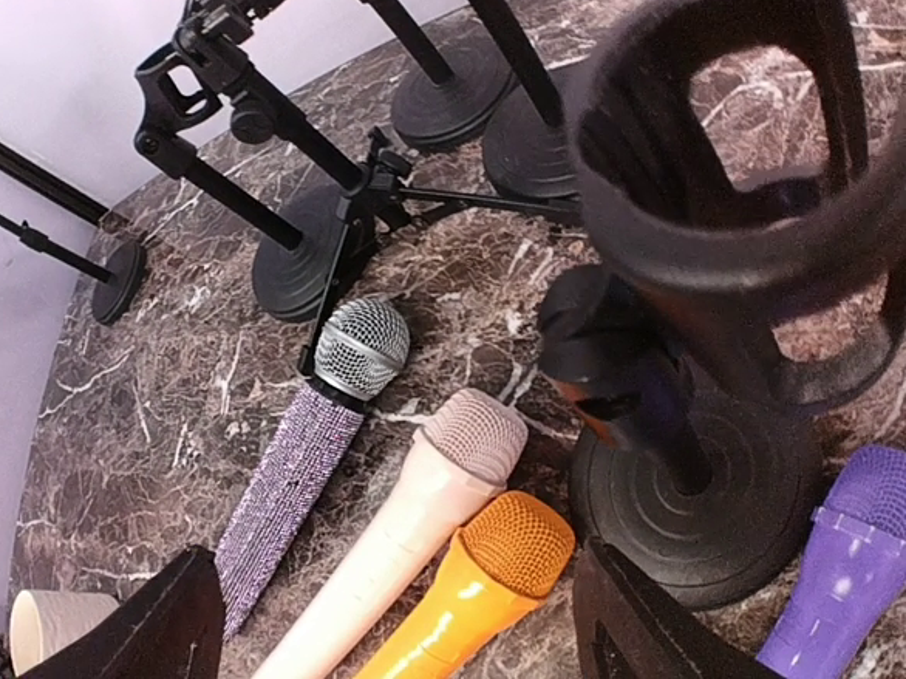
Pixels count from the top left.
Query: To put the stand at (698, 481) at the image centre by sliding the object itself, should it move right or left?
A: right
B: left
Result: B
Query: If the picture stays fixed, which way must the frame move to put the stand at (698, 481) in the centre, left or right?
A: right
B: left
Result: A
